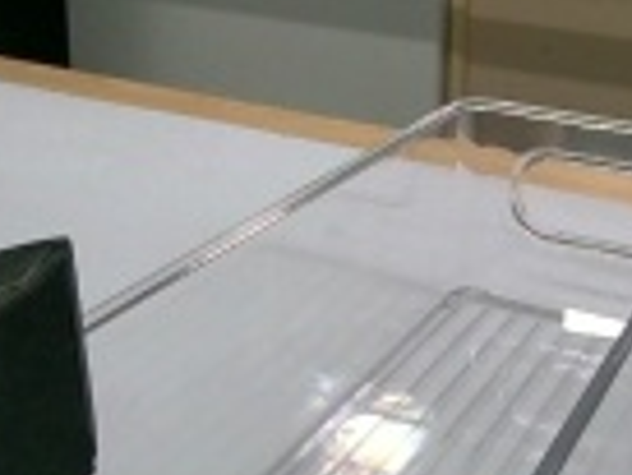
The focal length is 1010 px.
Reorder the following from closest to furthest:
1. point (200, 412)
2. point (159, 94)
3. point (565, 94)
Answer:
point (200, 412)
point (159, 94)
point (565, 94)

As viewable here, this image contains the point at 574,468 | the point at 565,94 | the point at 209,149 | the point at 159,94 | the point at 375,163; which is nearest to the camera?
the point at 574,468

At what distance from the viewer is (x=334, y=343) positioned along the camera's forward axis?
29.4 centimetres

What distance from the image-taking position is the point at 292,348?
0.273 metres

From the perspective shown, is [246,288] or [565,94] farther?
[565,94]

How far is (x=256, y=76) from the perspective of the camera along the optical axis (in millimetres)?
1791

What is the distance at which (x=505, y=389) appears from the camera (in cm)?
30.2

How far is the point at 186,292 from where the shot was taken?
0.747 ft

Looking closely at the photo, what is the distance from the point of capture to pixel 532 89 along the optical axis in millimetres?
1568

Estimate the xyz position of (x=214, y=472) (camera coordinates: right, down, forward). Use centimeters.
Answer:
(-2.4, 5.7, 25.3)

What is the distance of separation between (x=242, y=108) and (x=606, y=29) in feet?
3.194

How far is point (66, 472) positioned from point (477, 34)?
155.2cm

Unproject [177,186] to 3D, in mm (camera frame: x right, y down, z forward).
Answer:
(-60, -23, 468)

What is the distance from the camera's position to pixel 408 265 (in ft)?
1.071

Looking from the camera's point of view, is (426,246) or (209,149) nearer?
(426,246)

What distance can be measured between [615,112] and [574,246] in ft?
4.188

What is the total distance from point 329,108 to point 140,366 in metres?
1.539

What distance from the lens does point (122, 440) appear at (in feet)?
0.727

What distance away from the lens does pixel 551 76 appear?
1.537 m

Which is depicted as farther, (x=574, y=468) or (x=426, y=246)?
(x=426, y=246)

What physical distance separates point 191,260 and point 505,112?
138mm

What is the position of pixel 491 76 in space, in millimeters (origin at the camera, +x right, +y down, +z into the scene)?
(287, -262, 1597)

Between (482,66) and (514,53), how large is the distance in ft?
0.206
